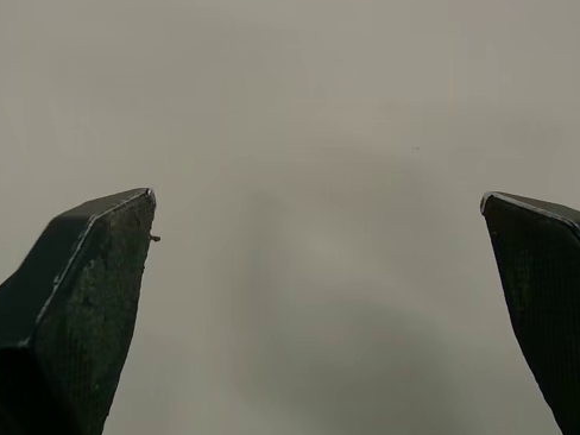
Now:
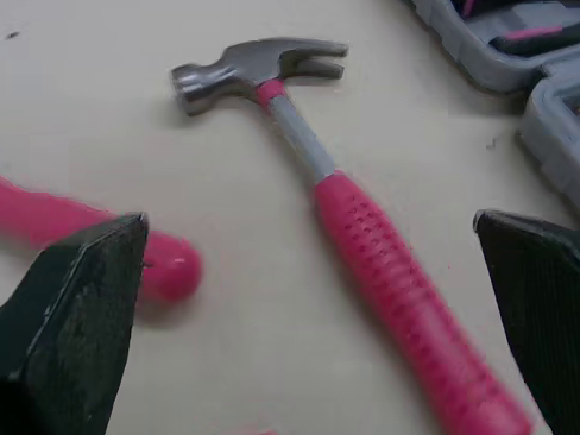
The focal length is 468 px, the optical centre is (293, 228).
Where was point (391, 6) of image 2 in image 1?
out of view
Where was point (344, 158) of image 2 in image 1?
out of view
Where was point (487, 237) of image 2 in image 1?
on the gripper
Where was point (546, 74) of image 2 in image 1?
out of view
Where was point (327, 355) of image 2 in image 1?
out of view
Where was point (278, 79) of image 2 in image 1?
out of view
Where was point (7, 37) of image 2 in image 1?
out of view
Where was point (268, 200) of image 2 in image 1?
out of view
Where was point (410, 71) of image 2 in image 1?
out of view
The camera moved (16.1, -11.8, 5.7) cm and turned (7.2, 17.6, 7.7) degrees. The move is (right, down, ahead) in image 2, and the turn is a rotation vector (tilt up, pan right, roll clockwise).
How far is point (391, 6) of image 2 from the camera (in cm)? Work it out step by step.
Same point in image 1: out of view, so can't triangulate
Depth ≈ 23.8 cm
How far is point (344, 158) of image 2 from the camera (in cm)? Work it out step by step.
Same point in image 1: out of view, so can't triangulate
Depth ≈ 18.7 cm
